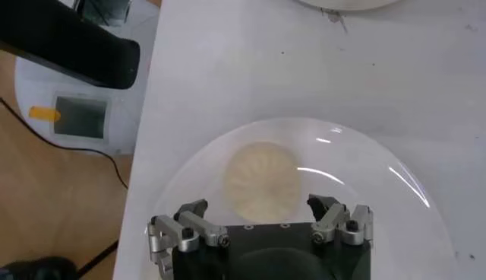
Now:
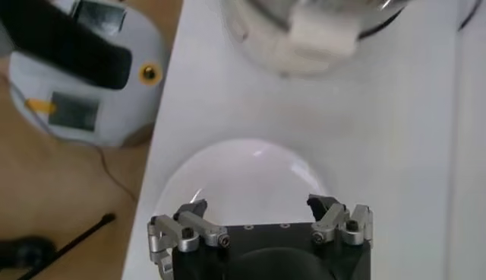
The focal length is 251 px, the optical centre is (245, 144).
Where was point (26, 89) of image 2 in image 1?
[31, 97]
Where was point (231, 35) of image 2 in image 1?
out of view
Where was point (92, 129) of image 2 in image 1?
[101, 136]
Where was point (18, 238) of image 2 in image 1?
[37, 260]
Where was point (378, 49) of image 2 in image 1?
out of view
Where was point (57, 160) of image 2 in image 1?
[72, 174]
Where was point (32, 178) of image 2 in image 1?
[48, 194]
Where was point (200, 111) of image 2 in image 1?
[208, 84]
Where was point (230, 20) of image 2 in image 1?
out of view
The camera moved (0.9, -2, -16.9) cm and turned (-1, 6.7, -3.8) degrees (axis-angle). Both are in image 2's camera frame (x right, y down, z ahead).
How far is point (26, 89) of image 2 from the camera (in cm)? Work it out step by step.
Match in image 1: (31, 97)
Lens distortion: small
Without the rotation = (31, 97) rotated by (1, -6.7, 3.8) degrees = (-22, 70)
Disparity in x = -22 - 26 = -48 px
Pixels from centre = -22 - 245 = -267 px
Depth = (focal length * move right - pixels from centre * move ahead) / disparity = (251 * 0.9 - (-267) * (-16.9)) / (-48) = (225.9 - 4512.3) / (-48) = -4286.4 / (-48) = 89.3 cm
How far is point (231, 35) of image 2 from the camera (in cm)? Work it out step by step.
Match in image 1: out of view, so can't triangulate
Estimated depth ≈ 48.0 cm
